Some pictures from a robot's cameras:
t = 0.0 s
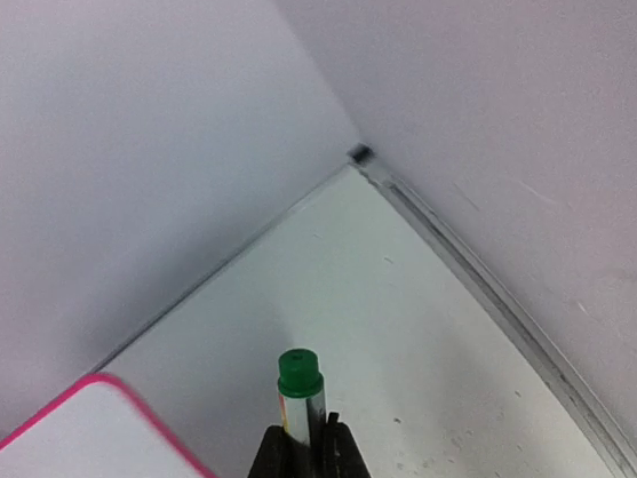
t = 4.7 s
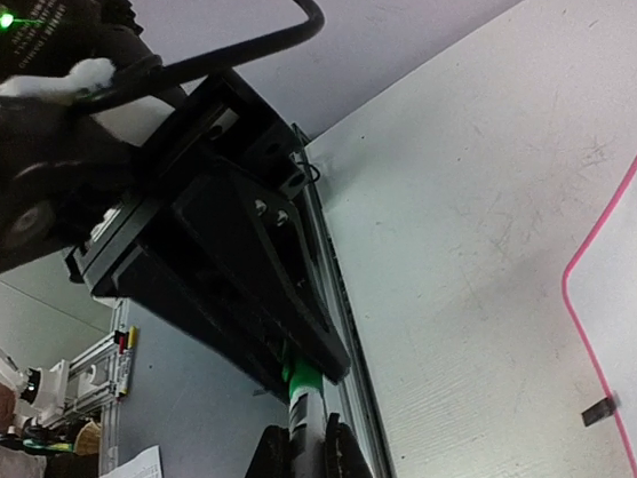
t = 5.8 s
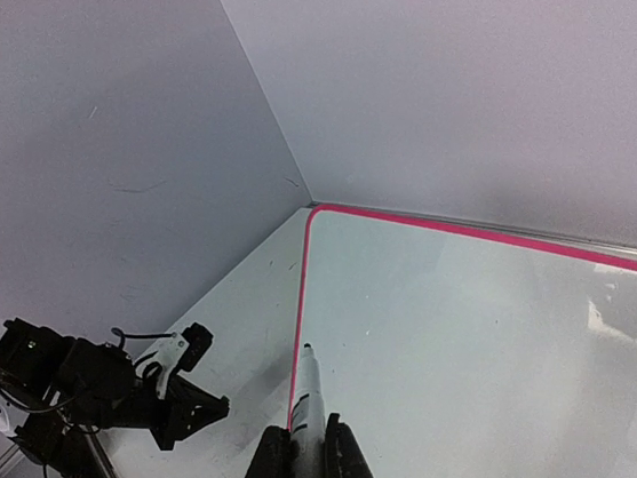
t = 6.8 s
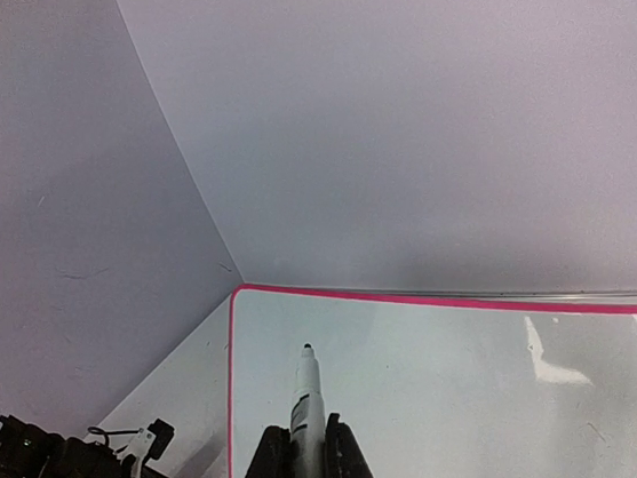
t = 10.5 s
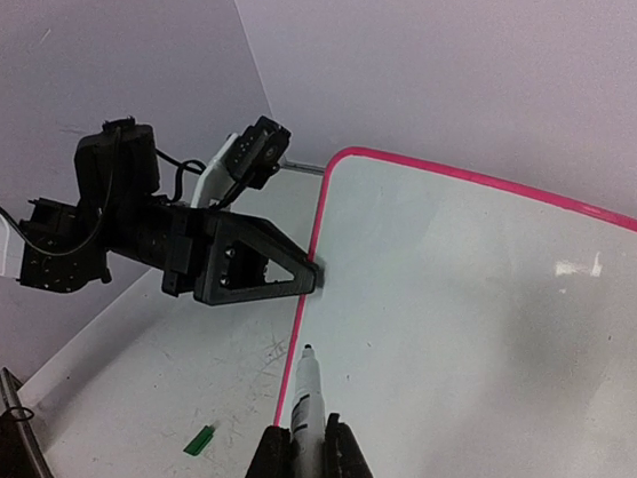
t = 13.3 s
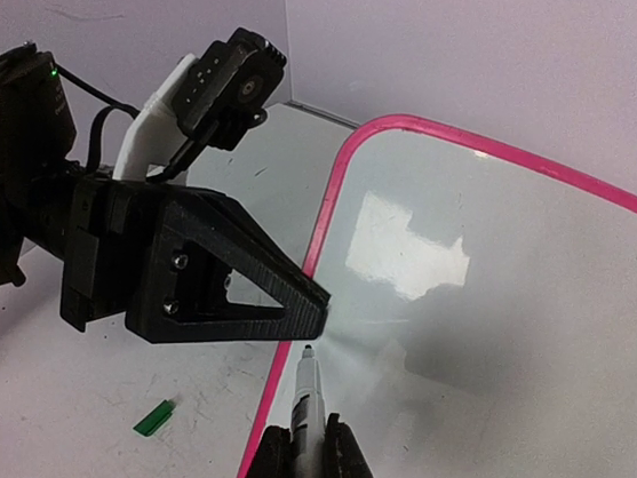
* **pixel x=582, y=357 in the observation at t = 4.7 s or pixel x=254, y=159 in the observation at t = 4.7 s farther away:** Pixel x=582, y=357 in the observation at t = 4.7 s.
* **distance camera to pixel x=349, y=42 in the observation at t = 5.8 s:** 64.6 centimetres.
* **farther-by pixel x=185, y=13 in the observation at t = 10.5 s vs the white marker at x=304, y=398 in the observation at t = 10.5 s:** 53.1 centimetres.
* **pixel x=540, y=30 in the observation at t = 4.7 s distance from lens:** 49.2 centimetres.
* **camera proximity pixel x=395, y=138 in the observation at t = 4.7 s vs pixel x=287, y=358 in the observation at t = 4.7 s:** Pixel x=287, y=358 in the observation at t = 4.7 s.
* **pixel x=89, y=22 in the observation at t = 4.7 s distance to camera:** 12.4 centimetres.
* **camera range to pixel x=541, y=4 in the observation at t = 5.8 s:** 39.9 centimetres.
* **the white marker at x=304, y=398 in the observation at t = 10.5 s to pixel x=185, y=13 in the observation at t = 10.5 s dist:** 75.0 centimetres.
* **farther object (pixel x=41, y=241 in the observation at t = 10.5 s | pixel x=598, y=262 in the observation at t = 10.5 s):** Pixel x=41, y=241 in the observation at t = 10.5 s.
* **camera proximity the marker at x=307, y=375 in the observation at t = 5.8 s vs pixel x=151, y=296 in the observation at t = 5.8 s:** The marker at x=307, y=375 in the observation at t = 5.8 s.
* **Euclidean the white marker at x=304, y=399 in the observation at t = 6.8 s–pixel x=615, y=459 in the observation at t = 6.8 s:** 24.6 centimetres.
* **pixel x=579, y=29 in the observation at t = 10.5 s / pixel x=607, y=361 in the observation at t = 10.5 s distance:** 42.9 centimetres.
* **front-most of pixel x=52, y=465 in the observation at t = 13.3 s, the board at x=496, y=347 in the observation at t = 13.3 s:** The board at x=496, y=347 in the observation at t = 13.3 s.
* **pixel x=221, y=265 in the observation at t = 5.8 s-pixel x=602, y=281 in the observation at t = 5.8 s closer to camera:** Pixel x=602, y=281 in the observation at t = 5.8 s.
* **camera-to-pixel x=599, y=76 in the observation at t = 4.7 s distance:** 39.3 centimetres.
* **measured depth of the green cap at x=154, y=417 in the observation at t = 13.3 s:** 30.8 centimetres.
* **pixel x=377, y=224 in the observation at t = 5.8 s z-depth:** 32.0 centimetres.
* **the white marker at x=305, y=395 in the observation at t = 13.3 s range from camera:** 10.5 centimetres.
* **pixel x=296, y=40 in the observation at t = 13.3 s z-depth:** 69.3 centimetres.
